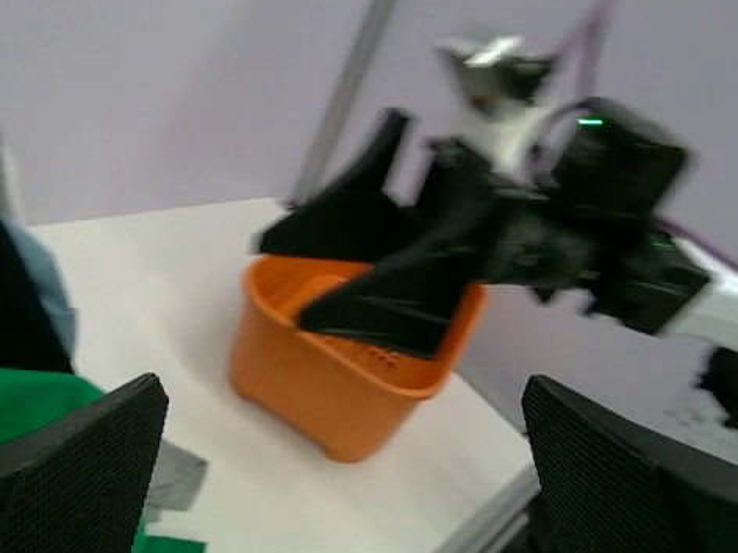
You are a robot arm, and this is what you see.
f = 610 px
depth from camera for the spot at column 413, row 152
110.9 centimetres
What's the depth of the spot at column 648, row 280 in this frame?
38.7 centimetres
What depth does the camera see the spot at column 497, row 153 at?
32.8 centimetres
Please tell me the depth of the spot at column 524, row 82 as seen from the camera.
31.0 centimetres
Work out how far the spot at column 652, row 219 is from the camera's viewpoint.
38.2 centimetres
